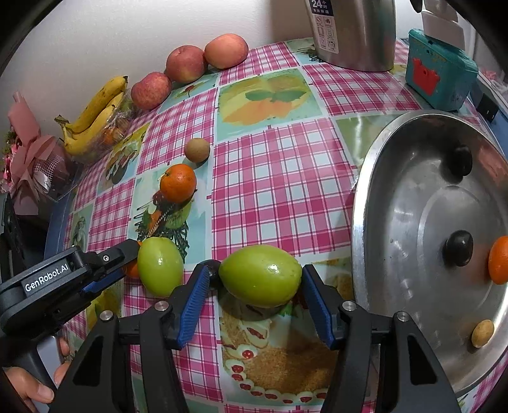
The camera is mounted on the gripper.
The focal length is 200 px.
Let me check the distance from the brown fruit at pixel [197, 149] to the steel bowl at pixel [359, 238]. Tell me briefly.
Around 16 centimeters, point to point.

Is the large green fruit at pixel [260, 275]'s width under 2 centimeters?
no

Which is closer to where the photo was taken from, the small dark fruit at pixel [214, 270] or the steel bowl? Answer in a sentence.
It's the steel bowl.

Q: distance between the large green fruit at pixel [260, 275] and the small dark fruit at pixel [214, 270]? Tell me briefly.
Roughly 4 centimeters.

